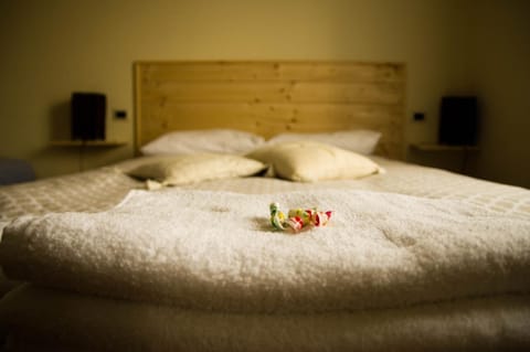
The range from the camera to point (493, 140) is 2.48 m.
The wooden headboard near (272, 98) lies at roughly 2.59 m from the camera.
Weighing point (435, 59) against point (93, 245) for camera distance, the nearer is point (93, 245).
The range from the camera to the wall shelf near (87, 144) is 2.48 m.
The wooden headboard near (272, 98) and point (493, 140) sit about 1.50 m from each other.
Along the camera's viewing axis, point (81, 0) is 2.56 m out.
